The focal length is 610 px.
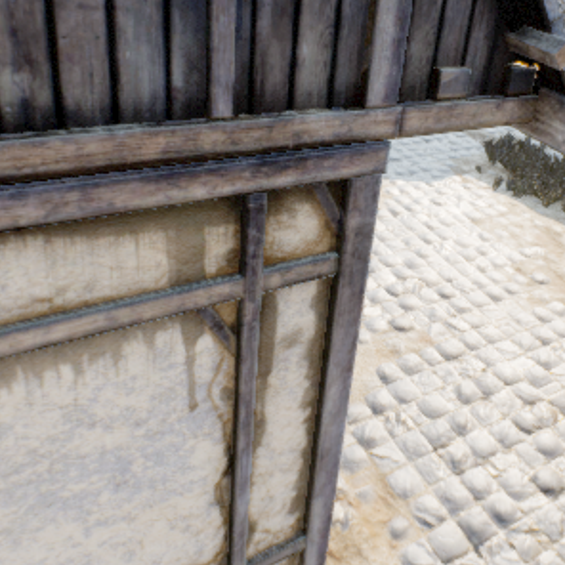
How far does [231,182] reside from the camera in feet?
6.92

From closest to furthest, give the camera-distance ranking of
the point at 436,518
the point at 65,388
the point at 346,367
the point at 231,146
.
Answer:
the point at 231,146
the point at 65,388
the point at 346,367
the point at 436,518

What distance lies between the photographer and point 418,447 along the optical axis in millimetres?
4964

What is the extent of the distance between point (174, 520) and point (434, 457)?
8.10 ft

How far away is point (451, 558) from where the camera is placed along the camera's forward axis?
426cm

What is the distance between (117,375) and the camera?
2.45 m

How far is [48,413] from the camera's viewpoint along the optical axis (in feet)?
7.94

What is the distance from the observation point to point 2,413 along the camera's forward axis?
7.67 feet

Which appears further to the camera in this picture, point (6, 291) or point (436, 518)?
point (436, 518)

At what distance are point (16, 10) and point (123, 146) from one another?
0.46 metres

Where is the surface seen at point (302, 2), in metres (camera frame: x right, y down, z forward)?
(0.06, -0.92, 1.91)

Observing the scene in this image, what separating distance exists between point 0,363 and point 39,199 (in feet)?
2.02

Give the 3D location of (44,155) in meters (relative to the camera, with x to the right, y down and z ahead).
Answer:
(-0.66, -0.38, 1.85)

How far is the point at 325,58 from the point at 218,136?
0.47 m

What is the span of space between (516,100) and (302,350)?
1.46 meters

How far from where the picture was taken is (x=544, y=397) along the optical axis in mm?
5379

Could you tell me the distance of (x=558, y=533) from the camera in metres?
4.38

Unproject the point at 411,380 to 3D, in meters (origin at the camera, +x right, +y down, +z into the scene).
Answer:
(1.18, 0.84, 5.53)

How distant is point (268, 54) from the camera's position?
1972 millimetres

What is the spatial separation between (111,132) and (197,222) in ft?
1.49

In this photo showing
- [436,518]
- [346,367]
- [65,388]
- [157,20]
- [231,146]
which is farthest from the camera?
[436,518]

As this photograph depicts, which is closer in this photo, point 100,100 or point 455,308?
point 100,100

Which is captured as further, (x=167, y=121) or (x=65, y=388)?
(x=65, y=388)
